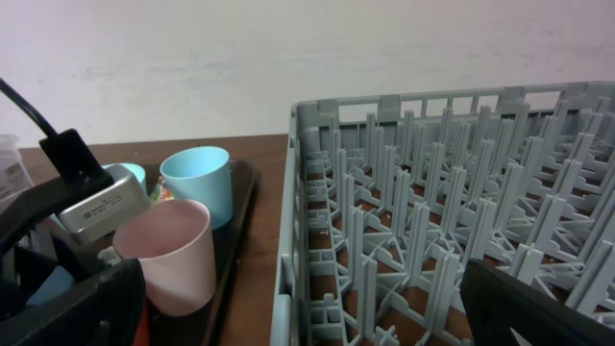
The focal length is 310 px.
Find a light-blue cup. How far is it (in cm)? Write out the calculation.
Pixel: (197, 177)
Opposite edges: (171, 191), (231, 186)
Span in the image = sqrt((231 - 171)^2 + (191 - 186)^2) = 60 px
Real span: about 6.5 cm
Depth = focal length * real span / span in the image = 310 * 6.5 / 60 = 33.6 cm
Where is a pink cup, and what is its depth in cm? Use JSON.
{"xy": [165, 238], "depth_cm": 29.4}
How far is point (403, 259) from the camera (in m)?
0.301
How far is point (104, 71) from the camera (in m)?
0.583
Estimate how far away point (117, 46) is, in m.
0.559
